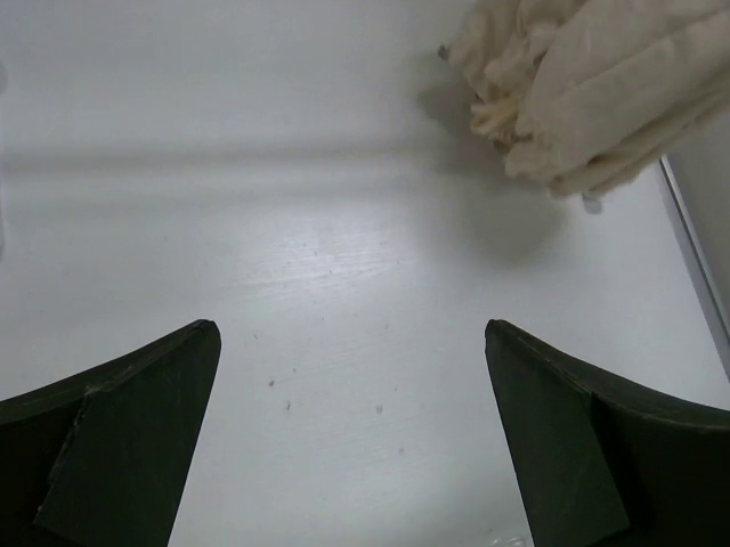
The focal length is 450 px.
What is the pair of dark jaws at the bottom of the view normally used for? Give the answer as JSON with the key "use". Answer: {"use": "gripping and picking up objects"}
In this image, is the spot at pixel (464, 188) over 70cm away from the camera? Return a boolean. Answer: false
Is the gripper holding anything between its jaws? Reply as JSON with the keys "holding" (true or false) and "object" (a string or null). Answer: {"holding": false, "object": null}
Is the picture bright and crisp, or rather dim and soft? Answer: Rather dim and soft
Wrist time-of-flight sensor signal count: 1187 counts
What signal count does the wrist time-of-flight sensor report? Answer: 1187 counts
